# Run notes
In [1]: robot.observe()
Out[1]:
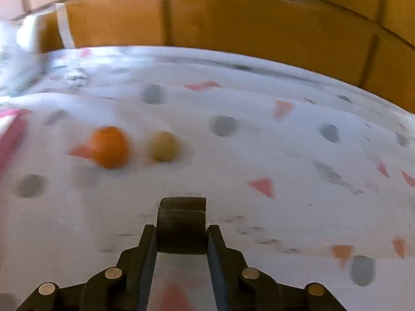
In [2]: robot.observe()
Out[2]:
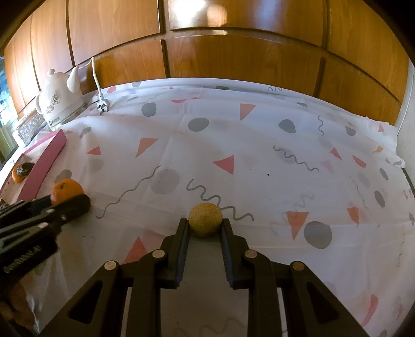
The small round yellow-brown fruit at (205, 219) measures 0.026 metres across.
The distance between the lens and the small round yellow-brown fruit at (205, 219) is 0.107 metres.
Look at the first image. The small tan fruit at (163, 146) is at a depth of 0.200 metres.
